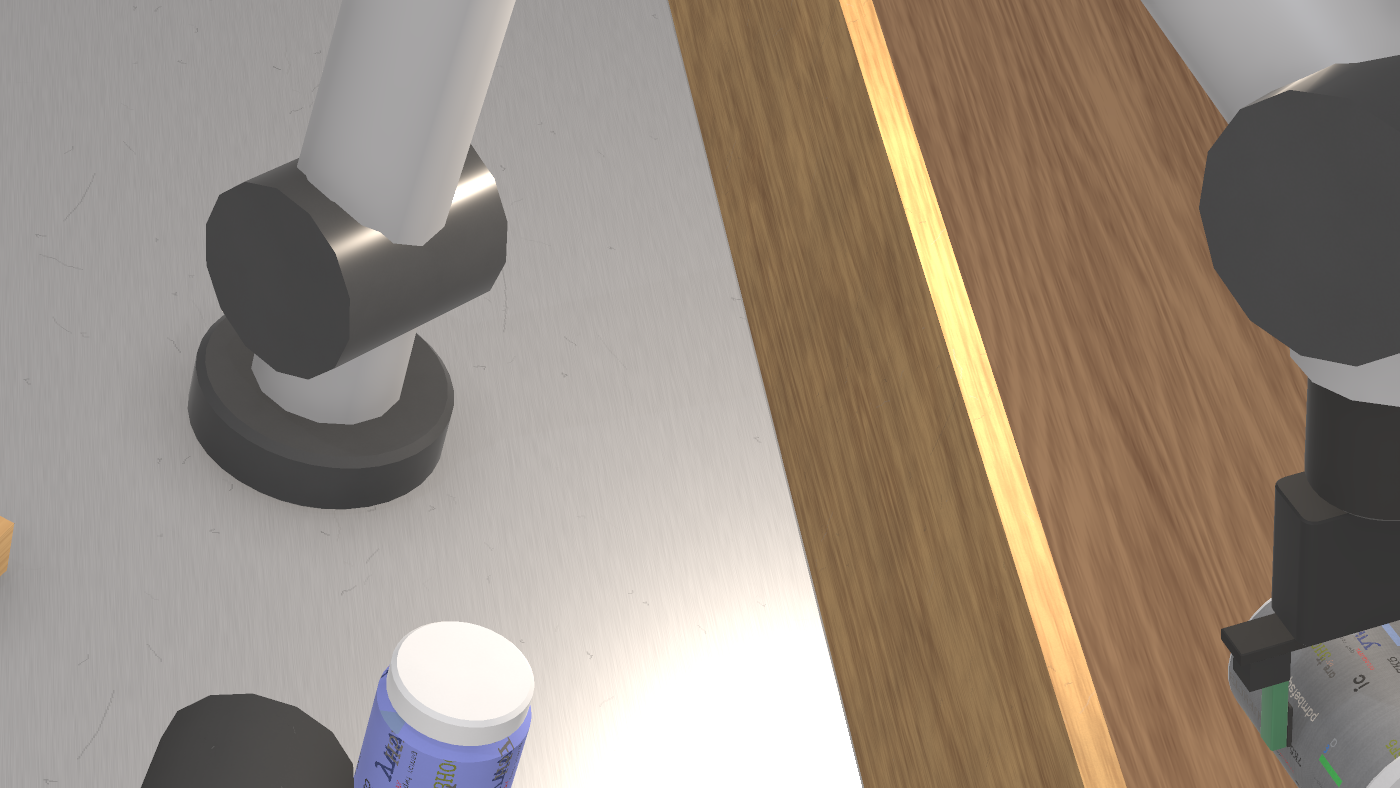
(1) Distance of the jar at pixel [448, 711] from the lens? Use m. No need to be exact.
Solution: It's 1.4 m away.
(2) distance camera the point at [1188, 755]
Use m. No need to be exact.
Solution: Around 2.6 m.
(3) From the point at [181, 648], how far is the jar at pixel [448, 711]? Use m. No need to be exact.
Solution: I get 0.2 m.
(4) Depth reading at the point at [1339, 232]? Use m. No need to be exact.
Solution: Roughly 1.1 m.
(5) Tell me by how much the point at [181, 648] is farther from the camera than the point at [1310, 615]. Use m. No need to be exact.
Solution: The point at [181, 648] is 0.3 m farther back.
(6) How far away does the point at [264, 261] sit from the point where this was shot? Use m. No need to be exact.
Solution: The camera is 1.6 m from the point at [264, 261].
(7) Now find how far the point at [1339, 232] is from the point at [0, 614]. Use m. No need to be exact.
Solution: 0.7 m or so.
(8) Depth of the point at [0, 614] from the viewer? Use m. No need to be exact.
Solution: Around 1.6 m.
